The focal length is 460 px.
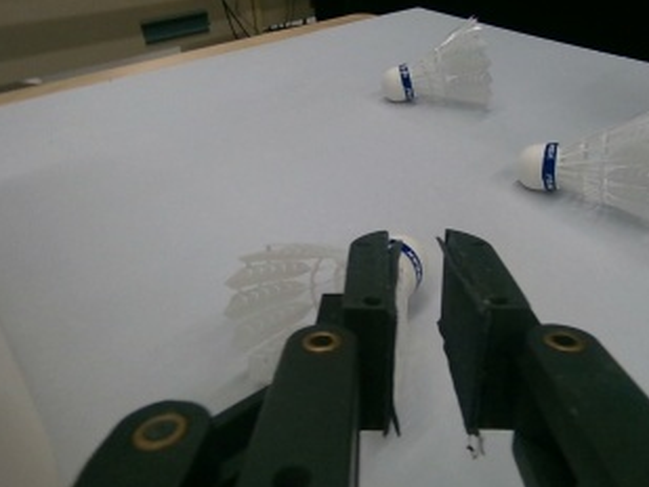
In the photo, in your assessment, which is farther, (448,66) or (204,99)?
(204,99)

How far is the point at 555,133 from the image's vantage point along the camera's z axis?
0.995 feet

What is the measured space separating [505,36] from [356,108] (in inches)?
9.97

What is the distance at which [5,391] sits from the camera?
171mm

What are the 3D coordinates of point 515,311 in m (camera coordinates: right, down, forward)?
(0.031, 0.011, 0.071)

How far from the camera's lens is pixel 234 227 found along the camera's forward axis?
238 millimetres

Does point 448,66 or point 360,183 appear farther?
point 448,66

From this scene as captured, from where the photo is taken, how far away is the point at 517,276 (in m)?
0.20

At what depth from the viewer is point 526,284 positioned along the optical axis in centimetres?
19.4

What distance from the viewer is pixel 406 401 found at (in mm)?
155

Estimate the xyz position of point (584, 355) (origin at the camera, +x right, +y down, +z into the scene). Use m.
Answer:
(0.038, 0.016, 0.062)

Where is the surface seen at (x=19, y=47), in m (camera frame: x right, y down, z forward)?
(-0.765, -0.498, 1.230)

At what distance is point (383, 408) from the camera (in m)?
0.08

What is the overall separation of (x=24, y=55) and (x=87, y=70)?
14.6cm

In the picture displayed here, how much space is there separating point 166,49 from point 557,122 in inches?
55.40

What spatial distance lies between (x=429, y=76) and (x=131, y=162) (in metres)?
0.21

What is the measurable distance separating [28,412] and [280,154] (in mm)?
189

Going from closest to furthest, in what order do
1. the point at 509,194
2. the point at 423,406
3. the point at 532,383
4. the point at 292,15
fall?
the point at 532,383 < the point at 423,406 < the point at 509,194 < the point at 292,15

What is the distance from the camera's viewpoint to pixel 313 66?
0.42m

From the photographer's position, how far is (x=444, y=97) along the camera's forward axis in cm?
34.2

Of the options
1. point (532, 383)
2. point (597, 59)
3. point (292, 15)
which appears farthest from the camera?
point (292, 15)

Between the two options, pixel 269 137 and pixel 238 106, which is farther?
pixel 238 106

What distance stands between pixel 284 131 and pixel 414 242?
166mm
